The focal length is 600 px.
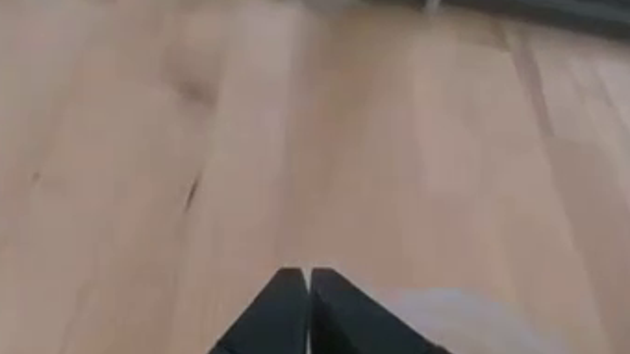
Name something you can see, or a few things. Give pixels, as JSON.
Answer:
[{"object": "clear cup", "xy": [475, 343]}]

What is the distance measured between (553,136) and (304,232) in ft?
0.750

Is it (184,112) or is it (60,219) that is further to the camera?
(184,112)

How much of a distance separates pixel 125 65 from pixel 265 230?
0.165 meters

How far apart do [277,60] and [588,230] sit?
0.241m

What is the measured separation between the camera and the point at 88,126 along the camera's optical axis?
357 mm

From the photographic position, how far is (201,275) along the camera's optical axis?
11.93 inches

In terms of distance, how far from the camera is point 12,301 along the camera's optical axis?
0.873ft

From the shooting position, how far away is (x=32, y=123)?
349mm

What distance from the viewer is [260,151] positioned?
379mm

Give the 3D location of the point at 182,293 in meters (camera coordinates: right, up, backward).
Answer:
(-0.066, -0.058, -0.292)

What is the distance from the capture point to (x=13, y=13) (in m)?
0.419

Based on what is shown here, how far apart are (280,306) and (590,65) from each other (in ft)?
1.771

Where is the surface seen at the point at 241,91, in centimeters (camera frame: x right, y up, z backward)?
(-5.2, 5.9, -41.7)

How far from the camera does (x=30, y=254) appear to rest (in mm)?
285

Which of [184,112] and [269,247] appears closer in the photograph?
[269,247]

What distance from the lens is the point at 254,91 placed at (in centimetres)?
42.1

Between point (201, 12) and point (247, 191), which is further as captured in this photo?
point (201, 12)
